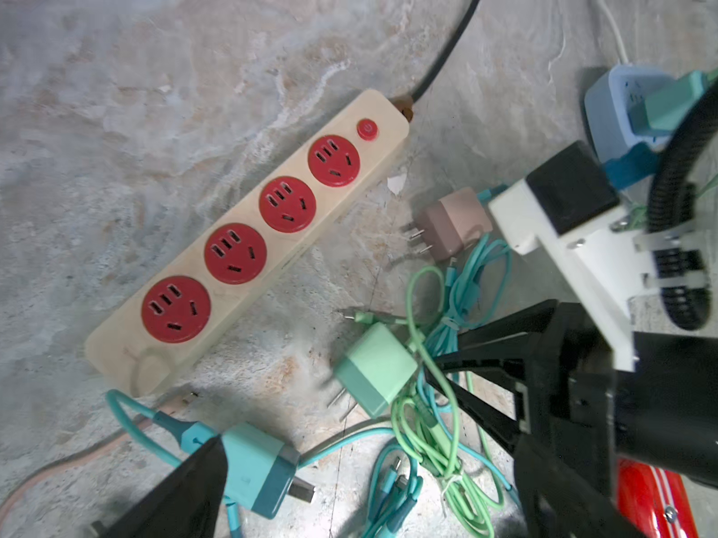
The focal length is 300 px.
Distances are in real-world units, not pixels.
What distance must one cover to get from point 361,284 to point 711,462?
188 mm

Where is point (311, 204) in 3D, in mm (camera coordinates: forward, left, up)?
(207, 32, 41)

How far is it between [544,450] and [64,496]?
260mm

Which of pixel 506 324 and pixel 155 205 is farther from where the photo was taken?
pixel 155 205

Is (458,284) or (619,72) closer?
(458,284)

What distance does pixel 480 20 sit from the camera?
0.991 ft

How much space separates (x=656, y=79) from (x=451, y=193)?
0.780 ft

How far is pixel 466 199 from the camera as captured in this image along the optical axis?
24.0cm

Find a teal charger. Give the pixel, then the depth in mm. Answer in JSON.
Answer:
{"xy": [262, 471], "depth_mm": 163}

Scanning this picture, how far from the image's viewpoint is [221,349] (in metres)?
0.209

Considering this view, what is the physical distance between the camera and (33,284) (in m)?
0.202

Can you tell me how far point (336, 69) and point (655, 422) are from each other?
299mm

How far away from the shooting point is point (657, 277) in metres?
0.122

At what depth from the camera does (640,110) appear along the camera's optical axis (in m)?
0.258

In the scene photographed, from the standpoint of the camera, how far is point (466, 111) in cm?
27.7

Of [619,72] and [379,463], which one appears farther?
[619,72]

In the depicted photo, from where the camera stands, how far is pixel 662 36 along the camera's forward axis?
34.4cm

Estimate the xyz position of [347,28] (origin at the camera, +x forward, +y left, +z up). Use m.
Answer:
(0.275, 0.010, 0.202)
